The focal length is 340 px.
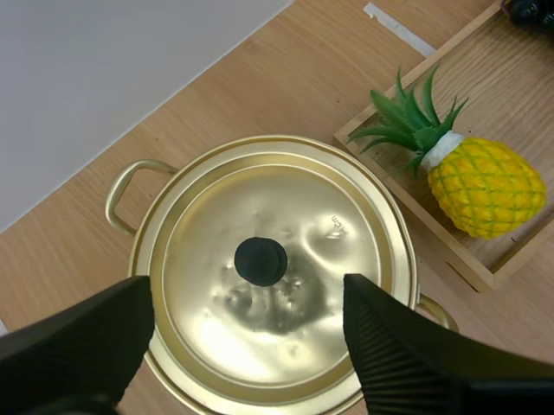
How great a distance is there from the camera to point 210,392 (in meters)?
0.185

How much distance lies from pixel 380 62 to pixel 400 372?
301mm

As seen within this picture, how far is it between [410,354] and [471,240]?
22.0 centimetres

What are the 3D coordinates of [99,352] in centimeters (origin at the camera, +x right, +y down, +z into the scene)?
(-4.5, 3.8, 8.4)

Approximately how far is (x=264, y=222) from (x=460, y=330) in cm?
16.7

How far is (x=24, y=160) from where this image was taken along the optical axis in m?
0.280

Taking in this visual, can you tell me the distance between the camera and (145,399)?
25.7 centimetres

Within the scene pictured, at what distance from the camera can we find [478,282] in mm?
236

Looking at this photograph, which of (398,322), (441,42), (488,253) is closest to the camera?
(398,322)

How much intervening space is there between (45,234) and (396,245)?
0.995 ft

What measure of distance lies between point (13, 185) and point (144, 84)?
0.142 meters

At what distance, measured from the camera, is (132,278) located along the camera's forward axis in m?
0.107

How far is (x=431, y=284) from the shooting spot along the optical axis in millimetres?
255

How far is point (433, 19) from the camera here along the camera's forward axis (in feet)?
1.042

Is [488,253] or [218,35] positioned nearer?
[488,253]

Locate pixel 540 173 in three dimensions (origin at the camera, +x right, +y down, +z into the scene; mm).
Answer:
(200, -22, 258)

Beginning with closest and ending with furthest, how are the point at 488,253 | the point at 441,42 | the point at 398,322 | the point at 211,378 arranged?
the point at 398,322, the point at 211,378, the point at 488,253, the point at 441,42

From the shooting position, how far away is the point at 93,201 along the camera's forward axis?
0.309 m

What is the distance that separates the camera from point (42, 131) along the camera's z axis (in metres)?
0.285

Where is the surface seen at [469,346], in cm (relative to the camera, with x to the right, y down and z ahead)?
(3.6, 2.8, 6.4)

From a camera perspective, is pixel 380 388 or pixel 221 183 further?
pixel 221 183

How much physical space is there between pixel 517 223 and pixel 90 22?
0.362 m
